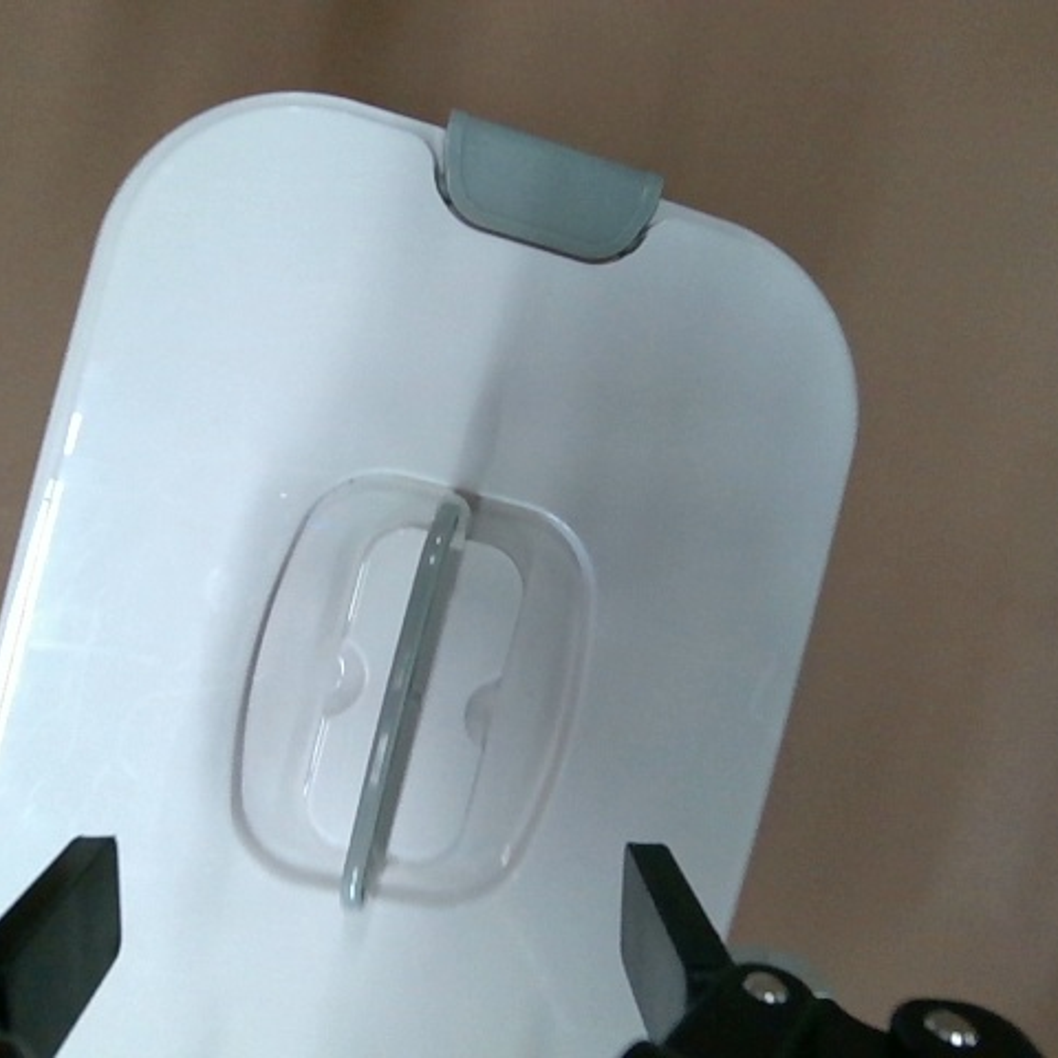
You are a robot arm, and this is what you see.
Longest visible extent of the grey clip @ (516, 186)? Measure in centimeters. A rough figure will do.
Approximately 6 cm.

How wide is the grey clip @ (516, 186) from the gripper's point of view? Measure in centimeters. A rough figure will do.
Approximately 3 cm.

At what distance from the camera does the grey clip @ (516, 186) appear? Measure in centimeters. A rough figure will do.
Approximately 25 cm.

